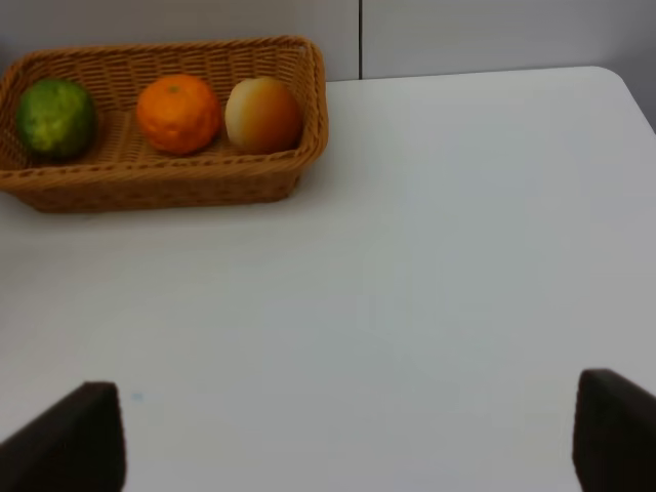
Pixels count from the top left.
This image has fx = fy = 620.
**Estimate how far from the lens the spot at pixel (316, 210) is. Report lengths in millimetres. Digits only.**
540

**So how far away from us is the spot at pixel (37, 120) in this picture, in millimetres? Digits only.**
531

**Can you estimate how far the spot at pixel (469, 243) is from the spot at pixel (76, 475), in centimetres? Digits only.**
43.4

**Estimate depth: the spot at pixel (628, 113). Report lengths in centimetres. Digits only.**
60.3

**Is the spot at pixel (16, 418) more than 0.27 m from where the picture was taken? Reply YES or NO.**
YES

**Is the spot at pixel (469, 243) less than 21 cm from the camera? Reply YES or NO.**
NO

